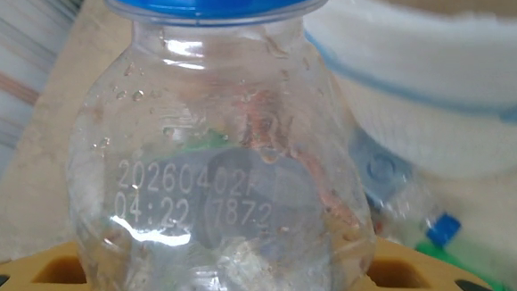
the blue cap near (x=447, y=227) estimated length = 33 mm
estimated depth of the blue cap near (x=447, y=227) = 333 mm
